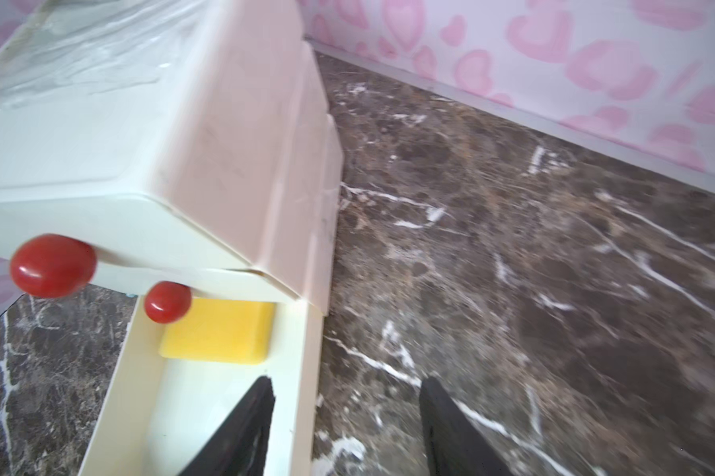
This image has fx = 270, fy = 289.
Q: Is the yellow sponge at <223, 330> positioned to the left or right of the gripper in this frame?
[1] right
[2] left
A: [2]
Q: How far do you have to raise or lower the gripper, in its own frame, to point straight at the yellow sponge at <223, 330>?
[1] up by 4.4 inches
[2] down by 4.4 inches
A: [2]
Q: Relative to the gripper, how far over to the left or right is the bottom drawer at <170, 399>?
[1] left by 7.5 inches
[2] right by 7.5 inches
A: [1]
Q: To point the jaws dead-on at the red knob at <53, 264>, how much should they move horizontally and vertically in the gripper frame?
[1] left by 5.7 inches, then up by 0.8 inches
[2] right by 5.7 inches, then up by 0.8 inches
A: [1]
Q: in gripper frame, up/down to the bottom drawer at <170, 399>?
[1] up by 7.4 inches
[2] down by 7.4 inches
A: [2]
